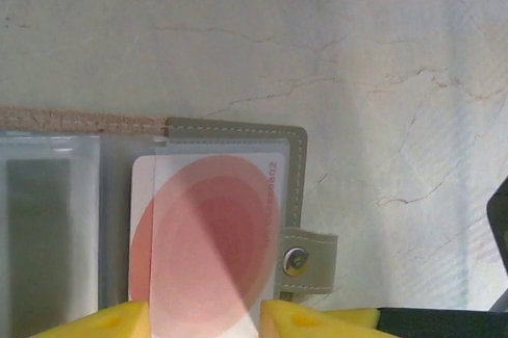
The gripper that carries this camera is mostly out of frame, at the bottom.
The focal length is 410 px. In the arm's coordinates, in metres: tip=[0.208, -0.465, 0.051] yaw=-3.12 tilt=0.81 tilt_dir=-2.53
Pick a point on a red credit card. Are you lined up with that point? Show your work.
Red credit card: pixel (207, 229)
Where the gripper would land, going straight down: (161, 302)
Offset right in the image ≈ 0.014 m
Offset up in the image ≈ 0.018 m
Image right, in the arm's axes = (cos(yaw), sin(yaw)) = (cos(-3.12), sin(-3.12)) = (-1.000, -0.022)
Image up, in the arm's axes = (-sin(yaw), cos(yaw)) = (0.022, -1.000)
Move = offset right × image right + offset up × image up = 0.014 × (-1.000, -0.022) + 0.018 × (0.022, -1.000) = (-0.014, -0.018) m
New position = tip + move = (0.208, -0.465) + (-0.014, -0.018) = (0.194, -0.483) m
Length of the move = √((-0.014)² + (-0.018)²) = 0.023 m
Lined up (within 0.02 m)? 0.023 ≥ 0.02, so no
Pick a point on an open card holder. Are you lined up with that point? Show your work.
Open card holder: pixel (238, 133)
Where the gripper would land, going straight down: (161, 302)
Offset right in the image ≈ 0.037 m
Offset up in the image ≈ 0.045 m
Image right, in the arm's axes = (cos(yaw), sin(yaw)) = (cos(-3.12), sin(-3.12)) = (-1.000, -0.022)
Image up, in the arm's axes = (-sin(yaw), cos(yaw)) = (0.022, -1.000)
Move = offset right × image right + offset up × image up = 0.037 × (-1.000, -0.022) + 0.045 × (0.022, -1.000) = (-0.036, -0.046) m
New position = tip + move = (0.208, -0.465) + (-0.036, -0.046) = (0.172, -0.511) m
Length of the move = √((-0.036)² + (-0.046)²) = 0.058 m
Lined up (within 0.02 m)? 0.058 ≥ 0.02, so no
